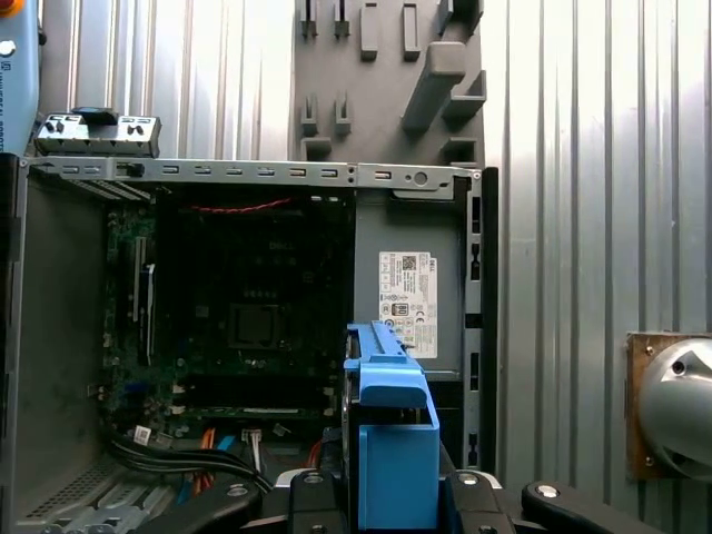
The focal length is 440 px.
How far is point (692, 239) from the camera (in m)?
0.50
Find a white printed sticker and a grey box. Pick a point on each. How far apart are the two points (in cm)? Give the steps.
White printed sticker: at (407, 293), depth ≈ 32.1 cm
Grey box: at (412, 221), depth ≈ 32.2 cm
Offset in the image plane ≈ 5.2 cm
Depth offset = 32.2 − 32.1 = 0.1 cm
Total distance = √(offset in the image plane² + depth offset²) = √(5.2² + 0.1²) = 5.2 cm
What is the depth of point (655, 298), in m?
0.49
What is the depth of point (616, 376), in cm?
48.7
